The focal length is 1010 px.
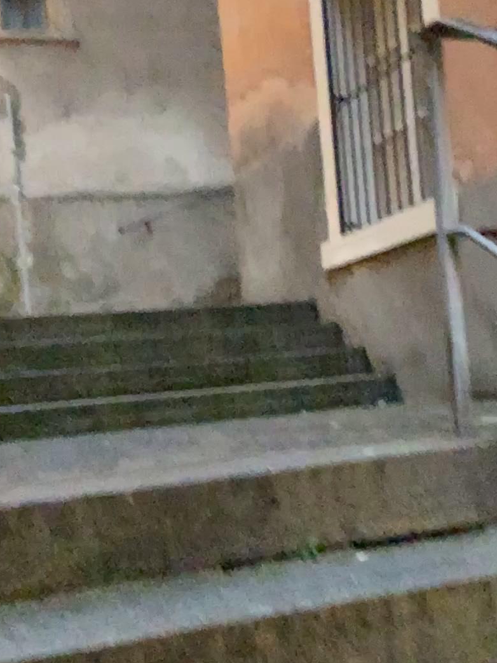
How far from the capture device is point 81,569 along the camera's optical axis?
5.59 feet

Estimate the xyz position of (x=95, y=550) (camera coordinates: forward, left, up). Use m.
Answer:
(1.71, 0.26, -0.37)

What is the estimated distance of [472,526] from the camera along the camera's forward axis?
6.45 ft

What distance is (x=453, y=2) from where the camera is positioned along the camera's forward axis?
14.1ft

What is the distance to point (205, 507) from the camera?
1.78 metres

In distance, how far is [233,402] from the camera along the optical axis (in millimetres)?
4793

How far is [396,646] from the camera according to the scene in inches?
60.9

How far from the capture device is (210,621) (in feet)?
5.02

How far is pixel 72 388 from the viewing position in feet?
16.0

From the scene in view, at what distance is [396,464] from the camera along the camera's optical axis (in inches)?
75.6
